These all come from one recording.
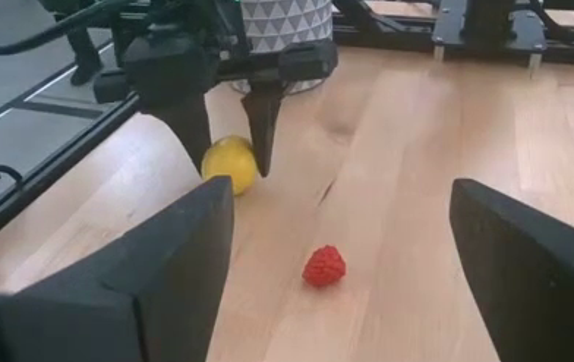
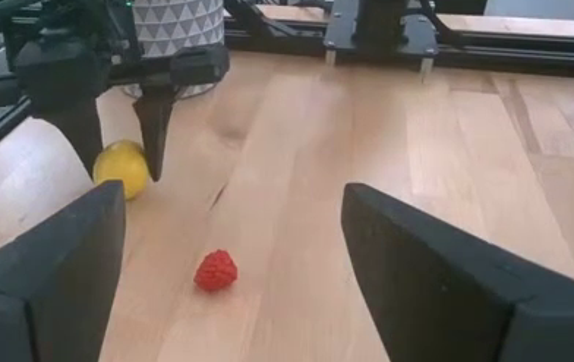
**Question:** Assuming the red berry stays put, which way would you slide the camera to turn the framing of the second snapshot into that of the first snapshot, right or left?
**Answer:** Left.

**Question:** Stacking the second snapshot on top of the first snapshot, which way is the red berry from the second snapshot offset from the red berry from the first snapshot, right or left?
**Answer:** Left.

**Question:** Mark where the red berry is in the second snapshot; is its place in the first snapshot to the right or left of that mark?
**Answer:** Right.

